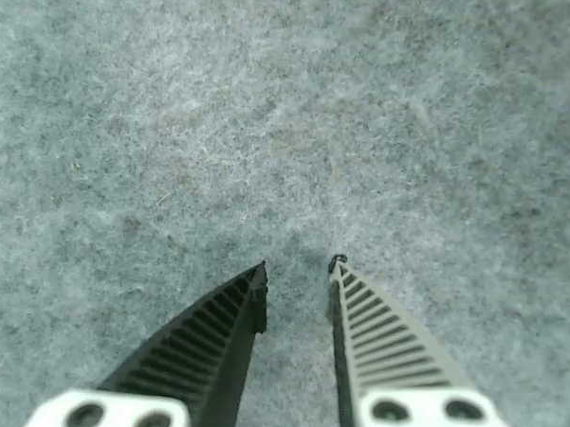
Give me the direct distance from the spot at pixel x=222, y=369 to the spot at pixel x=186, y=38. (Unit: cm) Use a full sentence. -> The spot at pixel x=186, y=38 lies at a distance from the spot at pixel x=222, y=369 of about 10.4 cm.
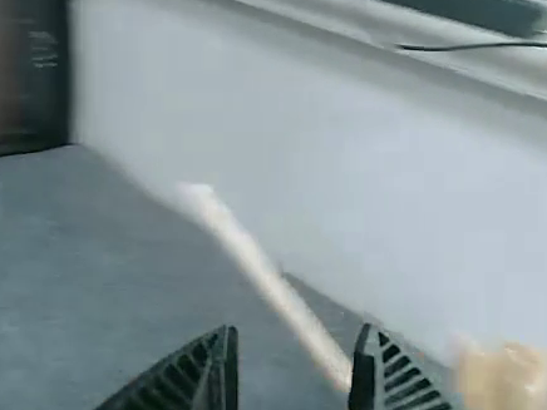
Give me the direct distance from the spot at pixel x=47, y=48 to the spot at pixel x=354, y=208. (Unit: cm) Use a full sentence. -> The spot at pixel x=354, y=208 lies at a distance from the spot at pixel x=47, y=48 of about 40.7 cm.
